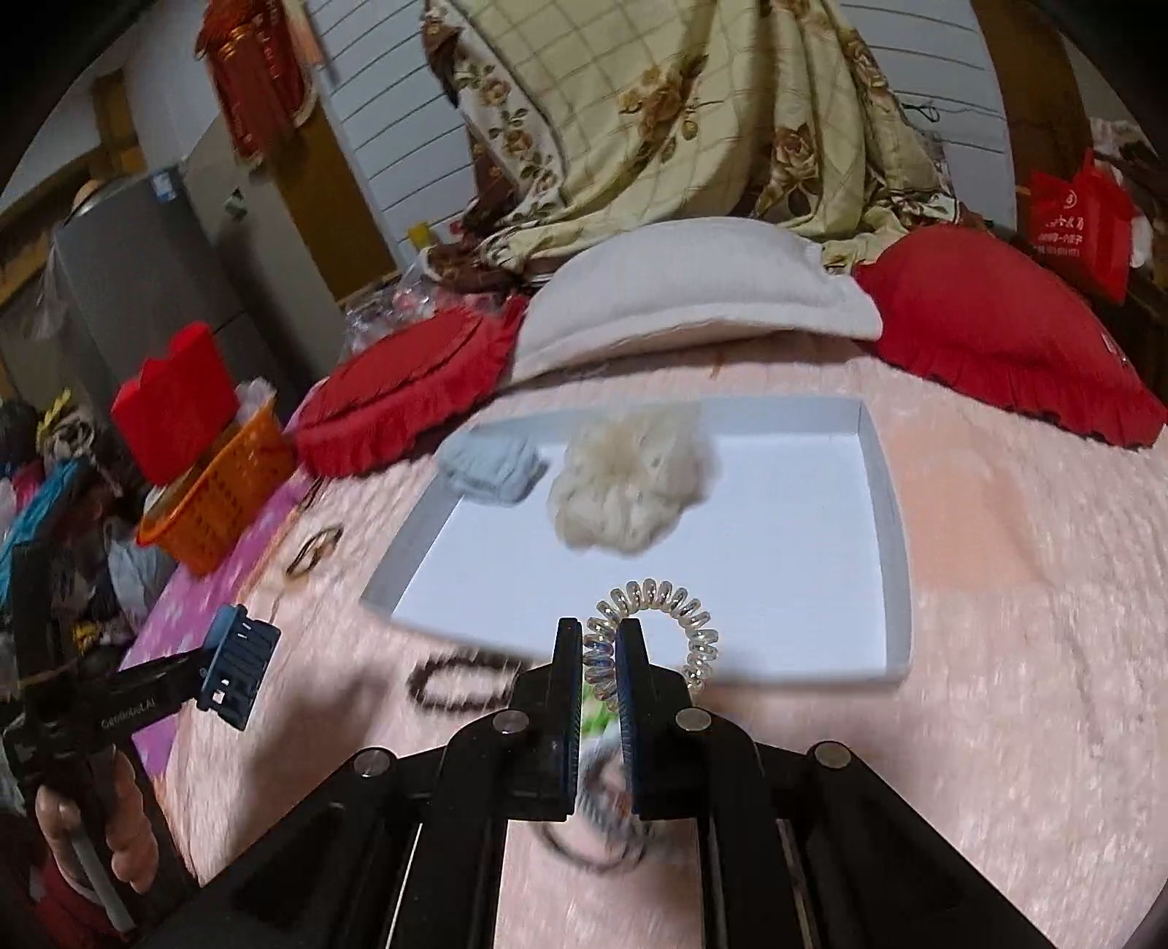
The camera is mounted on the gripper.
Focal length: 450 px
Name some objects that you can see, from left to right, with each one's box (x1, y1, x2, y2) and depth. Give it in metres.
- orange plastic basket: [137, 402, 296, 577], 0.469 m
- red ruffled pillow: [293, 296, 528, 477], 0.450 m
- white shallow box: [362, 396, 912, 683], 0.244 m
- dark beaded bracelet: [407, 650, 529, 714], 0.262 m
- light blue folded cloth: [436, 430, 548, 505], 0.340 m
- white pillow: [510, 218, 883, 382], 0.375 m
- cream fluffy scrunchie: [548, 406, 710, 553], 0.281 m

